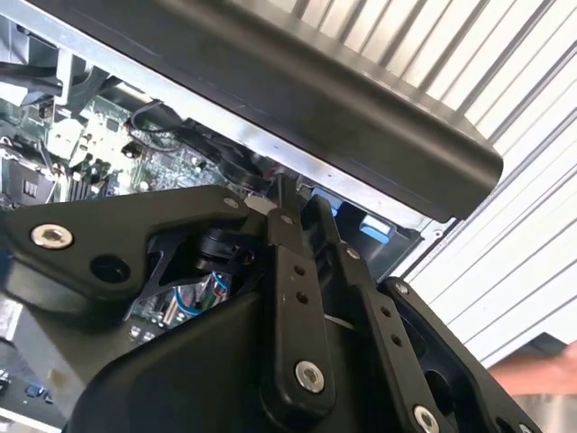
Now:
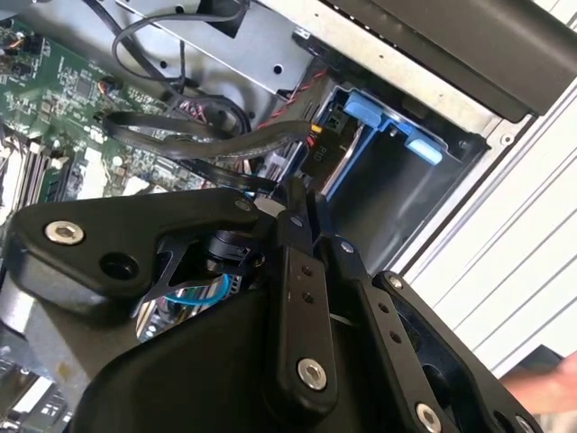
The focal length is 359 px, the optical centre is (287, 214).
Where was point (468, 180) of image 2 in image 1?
[409, 260]
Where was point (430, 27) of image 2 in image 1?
[366, 156]
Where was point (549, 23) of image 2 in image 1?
[469, 149]
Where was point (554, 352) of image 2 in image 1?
[556, 339]
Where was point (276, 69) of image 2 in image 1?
hidden
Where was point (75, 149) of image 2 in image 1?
[109, 172]
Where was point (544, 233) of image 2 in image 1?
[534, 247]
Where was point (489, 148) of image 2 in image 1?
[423, 239]
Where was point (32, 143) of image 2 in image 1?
[75, 172]
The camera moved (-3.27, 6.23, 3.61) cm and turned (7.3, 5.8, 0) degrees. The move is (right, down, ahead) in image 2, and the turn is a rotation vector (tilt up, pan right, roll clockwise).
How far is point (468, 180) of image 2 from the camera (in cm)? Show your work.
Match in image 1: (409, 260)
Lens distortion: small
Corrected for the turn = (409, 260) rotated by (-7.3, -5.8, 0) degrees = (372, 306)
Shift in y = 306 - 180 = 126 px
Pixels from centre = 306 - 214 = 92 px
Depth = (focal length · move down - pixels from centre · move ahead) / shift = (359 · 6.23 - 92 · 3.61) / 126 = (2236.57 - 332.12) / 126 = 1904.45 / 126 = 15.1 cm
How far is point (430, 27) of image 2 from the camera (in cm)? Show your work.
Match in image 1: (366, 156)
Lens distortion: small
Corrected for the turn = (366, 156) rotated by (-7.3, -5.8, 0) degrees = (328, 203)
Shift in y = 203 - 27 = 176 px
Pixels from centre = 203 - 214 = -11 px
Depth = (focal length · move down - pixels from centre · move ahead) / shift = (359 · 6.23 - (-11) · 3.61) / 176 = (2236.57 - (-39.71)) / 176 = 2276.28 / 176 = 12.9 cm
